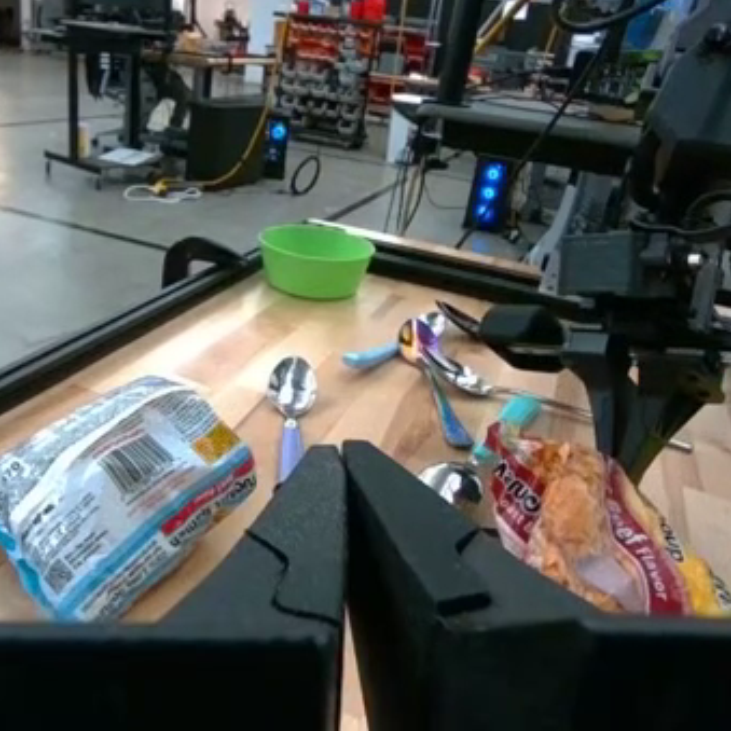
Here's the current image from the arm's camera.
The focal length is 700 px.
Prompt: Estimate the food packet located at <104, 494>'s real width, not how big it looks in the image. Tell me briefly.
Response: 11.3 cm, roughly.

Prompt: Say which is nearer to the lens: the green bowl or the spoon located at <292, 376>. Tell me briefly.
Response: Going with the spoon.

Prompt: Depth of the food packet located at <104, 494> from the viewer? Tell me briefly.
Response: 30.1 cm from the camera.

